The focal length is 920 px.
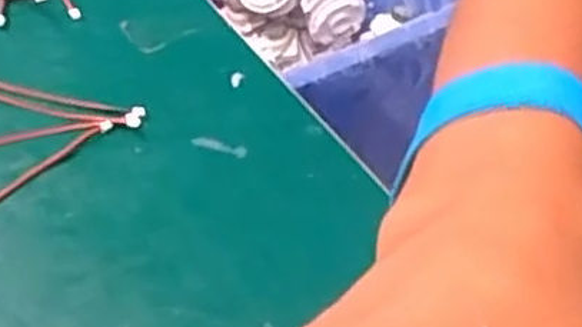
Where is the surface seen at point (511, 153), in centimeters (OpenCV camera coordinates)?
(5.5, -0.2, 22.8)

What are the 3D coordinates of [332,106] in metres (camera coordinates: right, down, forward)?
(0.034, -0.046, 0.745)

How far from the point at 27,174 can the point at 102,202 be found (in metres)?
0.036

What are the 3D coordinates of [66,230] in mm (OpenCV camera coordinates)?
(-95, 28, 391)

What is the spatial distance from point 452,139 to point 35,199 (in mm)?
217

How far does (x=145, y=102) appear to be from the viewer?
44.5 centimetres

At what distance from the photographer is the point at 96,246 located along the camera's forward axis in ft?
1.269

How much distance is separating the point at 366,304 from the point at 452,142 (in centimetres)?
7.7

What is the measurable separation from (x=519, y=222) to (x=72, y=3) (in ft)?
1.103

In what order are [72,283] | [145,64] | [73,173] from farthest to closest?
[145,64] → [73,173] → [72,283]

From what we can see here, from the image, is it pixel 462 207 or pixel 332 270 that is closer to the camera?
pixel 462 207

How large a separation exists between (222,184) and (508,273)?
0.239 meters

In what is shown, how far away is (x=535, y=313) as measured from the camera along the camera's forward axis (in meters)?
0.179

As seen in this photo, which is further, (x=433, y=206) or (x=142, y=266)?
(x=142, y=266)

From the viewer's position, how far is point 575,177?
0.217 metres

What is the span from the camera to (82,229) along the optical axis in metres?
0.392

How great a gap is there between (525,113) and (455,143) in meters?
0.020

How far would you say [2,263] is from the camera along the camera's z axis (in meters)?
0.379

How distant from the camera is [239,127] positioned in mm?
439

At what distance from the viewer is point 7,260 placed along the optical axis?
1.246ft

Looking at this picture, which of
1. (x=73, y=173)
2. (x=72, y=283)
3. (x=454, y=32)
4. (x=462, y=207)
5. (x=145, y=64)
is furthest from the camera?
(x=145, y=64)

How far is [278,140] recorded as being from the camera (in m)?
0.434

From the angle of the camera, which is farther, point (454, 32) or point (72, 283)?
point (72, 283)
